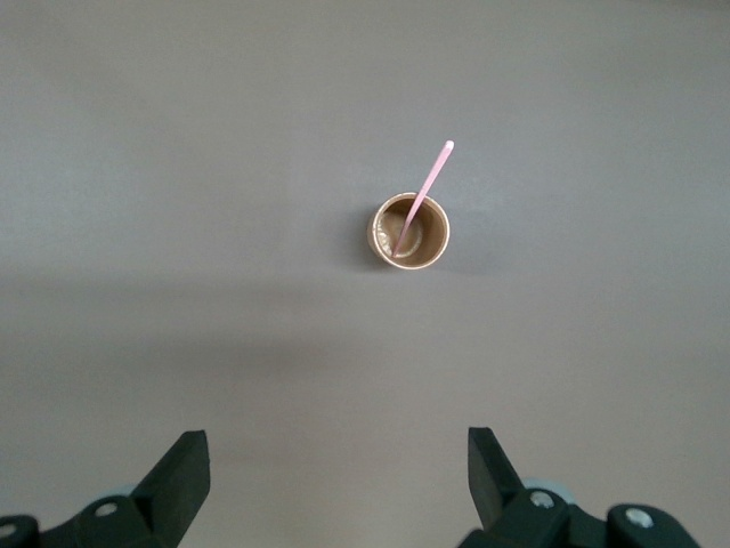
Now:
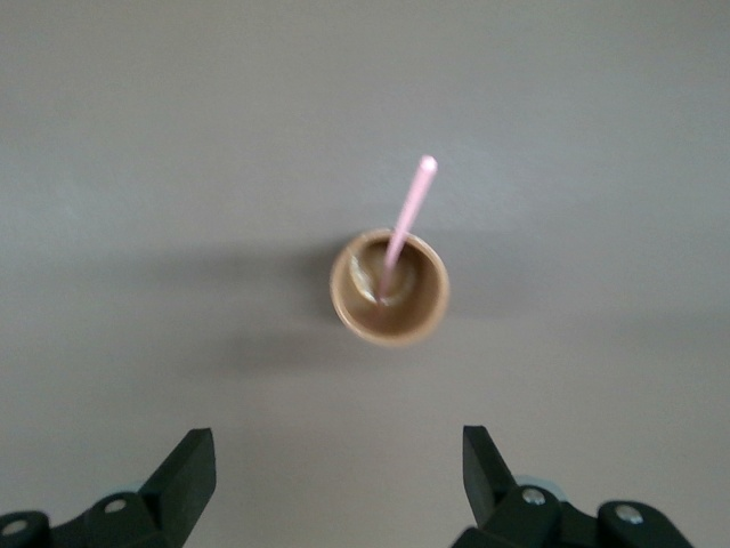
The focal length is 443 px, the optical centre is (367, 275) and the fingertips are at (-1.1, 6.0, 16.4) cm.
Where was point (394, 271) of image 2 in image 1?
[409, 228]
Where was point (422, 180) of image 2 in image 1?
[445, 154]
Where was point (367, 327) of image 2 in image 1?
[391, 260]
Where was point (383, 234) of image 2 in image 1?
[409, 196]
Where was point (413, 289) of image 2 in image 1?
[420, 245]
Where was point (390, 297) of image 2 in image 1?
[402, 252]
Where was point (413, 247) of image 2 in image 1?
[427, 207]
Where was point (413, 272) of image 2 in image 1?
[421, 233]
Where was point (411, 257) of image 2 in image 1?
[423, 218]
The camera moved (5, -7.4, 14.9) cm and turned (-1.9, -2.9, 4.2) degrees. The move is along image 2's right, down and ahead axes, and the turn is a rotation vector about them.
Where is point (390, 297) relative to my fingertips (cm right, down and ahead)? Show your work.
Match in image 1: (402, 252)
Lens distortion: small
Without the rotation = (402, 252) rotated by (1.9, 2.9, -4.2) degrees = (422, 234)
Parallax in y = 234 - 297 = -63 px
Pixels from centre = 234 - 275 = -41 px
Depth = (focal length * move down - pixels from centre * move ahead) / parallax = (443 * (-7.4) - (-41) * 14.9) / (-63) = (-3278.2 - (-610.9)) / (-63) = -2667.3 / (-63) = 42.3 cm
Right of the camera = (x - centre x) * depth / focal length = (390 - 367) * 42.3 / 443 = 2.2 cm
Down from the camera = (y - centre y) * depth / focal length = (297 - 275) * 42.3 / 443 = 2.1 cm
From the fingertips = (right, down, depth) - fingertips = (2.2, 2.1, 42.3) - (-1.1, 6.0, 16.4) = (3.3, -3.9, 25.9) cm
If I closed now, would that point be between the fingertips? no
